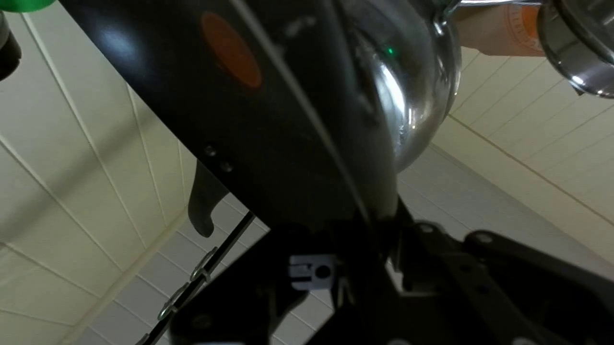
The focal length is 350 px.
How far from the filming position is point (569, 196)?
1.396 meters

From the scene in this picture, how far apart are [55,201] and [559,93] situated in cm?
137.9

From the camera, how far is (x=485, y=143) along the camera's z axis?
1420 mm

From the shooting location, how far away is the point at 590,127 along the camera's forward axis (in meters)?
1.176

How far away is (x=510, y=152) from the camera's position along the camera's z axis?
139.7 centimetres

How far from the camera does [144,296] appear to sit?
1.005 metres

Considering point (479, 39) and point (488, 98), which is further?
point (488, 98)

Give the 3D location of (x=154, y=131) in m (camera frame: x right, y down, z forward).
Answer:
(-0.285, -0.078, 0.643)

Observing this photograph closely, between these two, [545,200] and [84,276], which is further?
[545,200]

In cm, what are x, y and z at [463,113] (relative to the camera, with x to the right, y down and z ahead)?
(60.0, -23.8, 138.1)

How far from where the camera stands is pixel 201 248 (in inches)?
43.05

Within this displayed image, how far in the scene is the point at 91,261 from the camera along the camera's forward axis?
2.503 feet

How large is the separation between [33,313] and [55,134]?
0.449m

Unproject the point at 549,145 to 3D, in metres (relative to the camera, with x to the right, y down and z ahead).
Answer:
(0.878, -0.105, 1.296)

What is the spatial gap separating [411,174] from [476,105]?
0.358 meters

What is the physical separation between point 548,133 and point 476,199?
36.8cm

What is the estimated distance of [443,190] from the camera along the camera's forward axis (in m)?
1.460

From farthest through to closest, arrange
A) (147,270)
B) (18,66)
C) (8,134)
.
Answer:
(147,270)
(8,134)
(18,66)

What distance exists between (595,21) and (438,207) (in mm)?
1067

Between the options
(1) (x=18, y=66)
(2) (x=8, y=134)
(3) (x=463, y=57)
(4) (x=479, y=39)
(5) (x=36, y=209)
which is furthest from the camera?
(3) (x=463, y=57)

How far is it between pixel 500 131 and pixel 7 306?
4.921 feet

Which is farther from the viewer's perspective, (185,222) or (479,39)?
(185,222)

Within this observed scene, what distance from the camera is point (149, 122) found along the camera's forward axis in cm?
61.4
